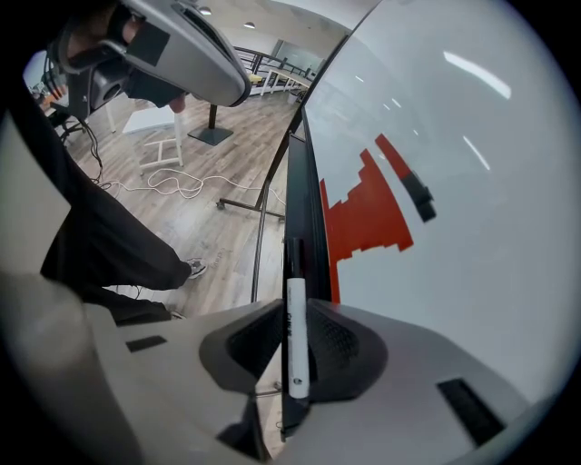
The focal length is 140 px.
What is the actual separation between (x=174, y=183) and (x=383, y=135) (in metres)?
1.343

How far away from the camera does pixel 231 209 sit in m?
1.003

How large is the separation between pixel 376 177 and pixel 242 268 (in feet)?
3.082

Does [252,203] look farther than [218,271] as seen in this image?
Yes

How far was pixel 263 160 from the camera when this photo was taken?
1.341m

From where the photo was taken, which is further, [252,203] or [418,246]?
[252,203]

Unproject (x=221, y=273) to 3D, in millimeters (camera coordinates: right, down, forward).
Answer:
(-470, 283, 824)

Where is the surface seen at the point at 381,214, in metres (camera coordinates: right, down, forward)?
(0.065, -0.012, 0.089)

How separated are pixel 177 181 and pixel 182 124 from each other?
100.1 centimetres

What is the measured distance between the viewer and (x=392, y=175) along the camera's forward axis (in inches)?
3.32

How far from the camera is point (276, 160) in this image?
650 millimetres

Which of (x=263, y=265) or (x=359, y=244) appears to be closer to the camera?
(x=359, y=244)

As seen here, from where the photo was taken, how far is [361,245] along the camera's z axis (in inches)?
3.92

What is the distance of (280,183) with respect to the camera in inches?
52.72

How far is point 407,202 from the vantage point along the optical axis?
0.072 metres

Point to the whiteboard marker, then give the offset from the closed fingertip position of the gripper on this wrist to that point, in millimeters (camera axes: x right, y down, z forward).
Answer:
(297,338), offset (11, 37, -9)

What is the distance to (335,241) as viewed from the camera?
130mm

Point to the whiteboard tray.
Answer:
[312,196]

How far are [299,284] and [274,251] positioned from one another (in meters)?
0.918
